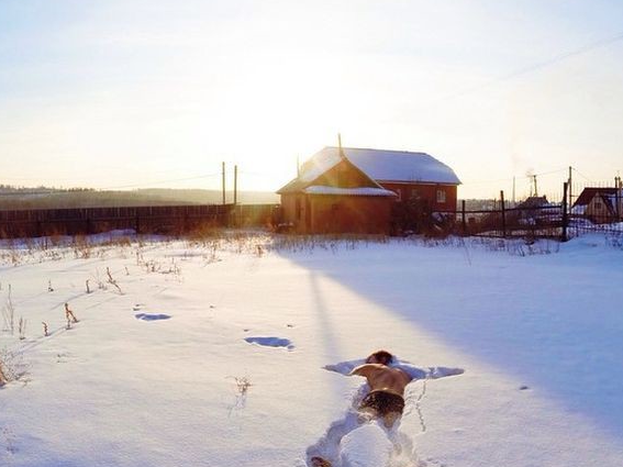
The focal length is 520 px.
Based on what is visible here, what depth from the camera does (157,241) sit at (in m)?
19.3

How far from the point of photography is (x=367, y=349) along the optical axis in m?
4.41

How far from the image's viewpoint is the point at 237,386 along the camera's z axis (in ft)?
11.3

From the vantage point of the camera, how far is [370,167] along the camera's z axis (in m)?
35.7

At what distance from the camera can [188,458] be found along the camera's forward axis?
248cm

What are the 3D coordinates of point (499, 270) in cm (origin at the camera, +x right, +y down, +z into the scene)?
(332, 66, 916)

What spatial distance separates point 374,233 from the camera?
76.8ft

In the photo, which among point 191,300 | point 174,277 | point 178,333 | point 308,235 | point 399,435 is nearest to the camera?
point 399,435

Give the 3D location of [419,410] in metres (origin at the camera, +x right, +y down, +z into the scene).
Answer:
(0.66, 1.09, 3.16)

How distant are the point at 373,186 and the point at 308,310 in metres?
19.5

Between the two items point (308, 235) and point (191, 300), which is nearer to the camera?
point (191, 300)

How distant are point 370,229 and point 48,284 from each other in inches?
692

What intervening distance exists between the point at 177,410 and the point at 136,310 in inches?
119

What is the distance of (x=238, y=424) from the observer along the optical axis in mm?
2873

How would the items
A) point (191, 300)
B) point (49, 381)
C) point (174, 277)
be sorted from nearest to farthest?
1. point (49, 381)
2. point (191, 300)
3. point (174, 277)

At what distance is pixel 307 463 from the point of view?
254 cm

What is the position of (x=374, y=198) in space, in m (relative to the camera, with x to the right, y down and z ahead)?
(2.91, -1.63, 24.17)

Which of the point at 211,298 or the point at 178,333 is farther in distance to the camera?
the point at 211,298

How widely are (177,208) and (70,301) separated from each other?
954 inches

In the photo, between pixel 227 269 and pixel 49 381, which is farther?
pixel 227 269

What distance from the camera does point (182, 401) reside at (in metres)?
3.16

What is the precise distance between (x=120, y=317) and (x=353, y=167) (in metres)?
19.9

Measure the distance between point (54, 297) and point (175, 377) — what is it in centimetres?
385
